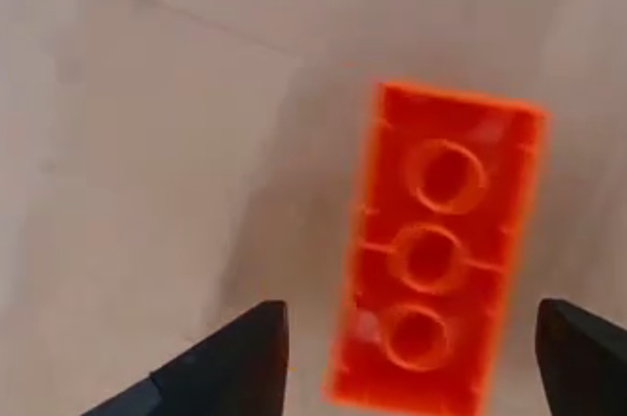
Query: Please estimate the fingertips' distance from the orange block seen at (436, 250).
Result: 1.6cm.
